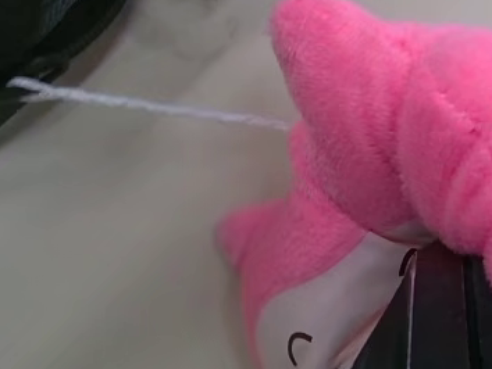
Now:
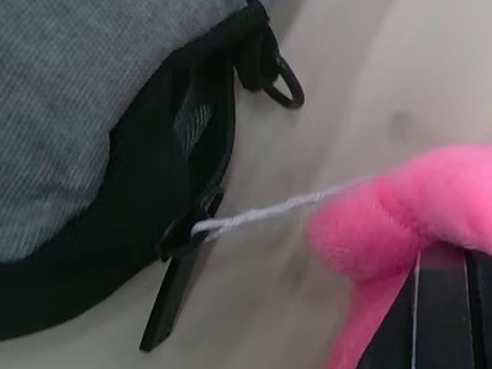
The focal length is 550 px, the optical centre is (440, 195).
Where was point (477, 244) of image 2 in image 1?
moved
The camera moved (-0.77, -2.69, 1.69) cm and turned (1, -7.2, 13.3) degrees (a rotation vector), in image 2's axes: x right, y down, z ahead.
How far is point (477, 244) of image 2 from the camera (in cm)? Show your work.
In image 1: it moved, so can't triangulate
Depth ≈ 7.4 cm
